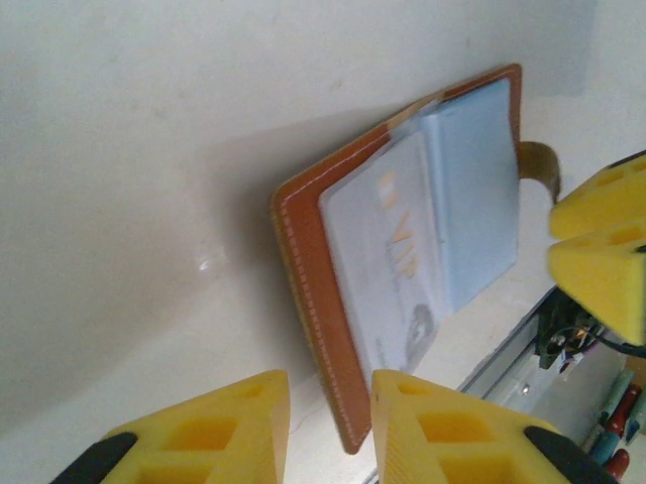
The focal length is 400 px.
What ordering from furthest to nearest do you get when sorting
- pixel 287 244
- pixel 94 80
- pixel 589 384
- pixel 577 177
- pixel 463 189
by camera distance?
pixel 589 384 > pixel 577 177 > pixel 463 189 > pixel 287 244 > pixel 94 80

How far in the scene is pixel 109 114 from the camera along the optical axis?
0.281 feet

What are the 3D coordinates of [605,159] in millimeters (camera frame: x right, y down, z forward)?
(236, -69, 330)

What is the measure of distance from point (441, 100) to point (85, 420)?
158mm

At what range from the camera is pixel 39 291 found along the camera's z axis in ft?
0.280

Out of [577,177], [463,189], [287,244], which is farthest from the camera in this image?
[577,177]

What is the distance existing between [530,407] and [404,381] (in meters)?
0.354

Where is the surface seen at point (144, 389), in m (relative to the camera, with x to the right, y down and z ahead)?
(-0.049, 0.040, 0.107)

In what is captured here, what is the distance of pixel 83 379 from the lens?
0.315 feet

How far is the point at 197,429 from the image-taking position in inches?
2.78

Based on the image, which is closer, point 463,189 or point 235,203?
point 235,203

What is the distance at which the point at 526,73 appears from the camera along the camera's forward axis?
203 mm

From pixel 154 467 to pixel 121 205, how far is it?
58mm

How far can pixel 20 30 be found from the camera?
0.073 metres

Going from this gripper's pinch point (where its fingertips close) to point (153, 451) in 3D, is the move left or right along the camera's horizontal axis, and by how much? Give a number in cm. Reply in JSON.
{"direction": "left", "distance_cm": 2.7}

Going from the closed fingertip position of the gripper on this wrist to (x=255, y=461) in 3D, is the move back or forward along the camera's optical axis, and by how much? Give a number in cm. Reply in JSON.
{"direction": "back", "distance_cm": 3.6}

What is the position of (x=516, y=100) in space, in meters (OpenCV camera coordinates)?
(0.092, -0.067, 0.187)

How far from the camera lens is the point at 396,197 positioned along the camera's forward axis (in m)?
0.139

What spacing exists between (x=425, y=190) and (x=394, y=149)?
2.7 cm

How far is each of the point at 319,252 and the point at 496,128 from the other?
112 millimetres

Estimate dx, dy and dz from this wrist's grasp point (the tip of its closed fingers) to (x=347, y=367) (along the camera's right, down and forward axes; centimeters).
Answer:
(0.7, 0.8, 4.0)

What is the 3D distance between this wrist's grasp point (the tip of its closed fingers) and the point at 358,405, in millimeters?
55

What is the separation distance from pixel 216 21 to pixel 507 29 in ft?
0.481

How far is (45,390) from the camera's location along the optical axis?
9.1 centimetres

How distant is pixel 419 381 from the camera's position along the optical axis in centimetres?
8.2

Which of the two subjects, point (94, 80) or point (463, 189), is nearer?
point (94, 80)

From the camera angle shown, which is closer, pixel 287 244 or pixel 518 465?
pixel 518 465
